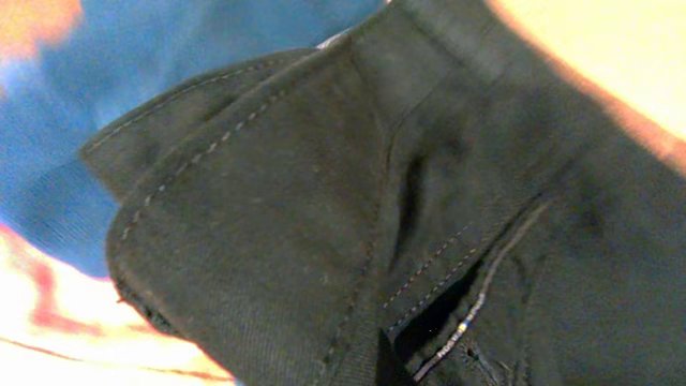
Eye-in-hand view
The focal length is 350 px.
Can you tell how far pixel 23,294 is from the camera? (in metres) 0.145m
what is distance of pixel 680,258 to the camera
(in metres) 0.188m
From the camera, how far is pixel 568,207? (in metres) 0.195m
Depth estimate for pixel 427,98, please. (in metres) 0.179m
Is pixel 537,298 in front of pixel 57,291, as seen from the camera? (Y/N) N
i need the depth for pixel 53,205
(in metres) 0.143m
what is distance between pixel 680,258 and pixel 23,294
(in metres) 0.322m
